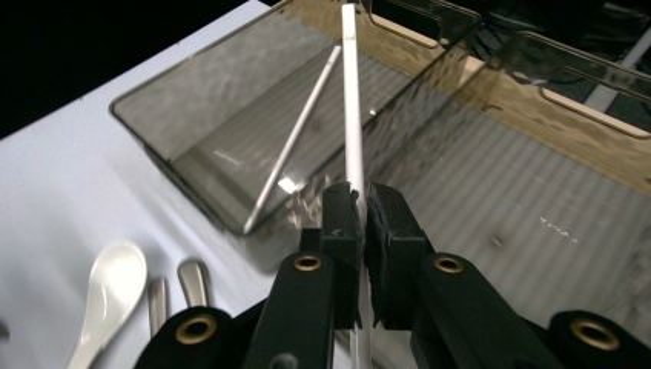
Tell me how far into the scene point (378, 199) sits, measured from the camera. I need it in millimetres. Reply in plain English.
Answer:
From where the picture was taken, point (378, 199) is about 96 millimetres away.
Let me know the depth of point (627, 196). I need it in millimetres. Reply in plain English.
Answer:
From where the picture was taken, point (627, 196) is about 251 millimetres away.
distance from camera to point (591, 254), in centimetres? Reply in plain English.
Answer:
Point (591, 254) is at a depth of 23.1 centimetres.
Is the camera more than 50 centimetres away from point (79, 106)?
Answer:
nope
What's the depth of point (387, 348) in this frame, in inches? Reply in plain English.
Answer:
Looking through the camera, point (387, 348) is about 8.3 inches away.
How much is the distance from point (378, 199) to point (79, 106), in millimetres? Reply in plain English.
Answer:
The estimated distance from point (79, 106) to point (378, 199) is 389 millimetres.
